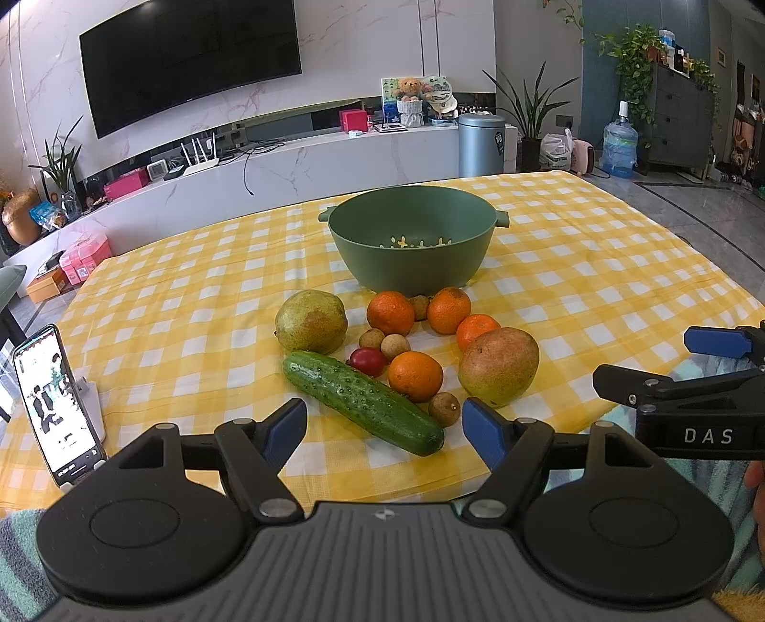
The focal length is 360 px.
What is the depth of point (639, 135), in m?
1.950
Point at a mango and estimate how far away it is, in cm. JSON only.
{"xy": [498, 364], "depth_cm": 24.8}
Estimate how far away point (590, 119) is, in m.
2.058
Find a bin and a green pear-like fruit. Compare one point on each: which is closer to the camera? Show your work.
Bin: pixel (480, 143), depth ~ 158.0 cm
Green pear-like fruit: pixel (311, 322), depth ~ 31.1 cm
Compare the depths: 31.1 < 158.0
Answer: green pear-like fruit
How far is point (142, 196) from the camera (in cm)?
146.7
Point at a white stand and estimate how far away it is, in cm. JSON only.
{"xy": [93, 411], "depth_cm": 28.5}
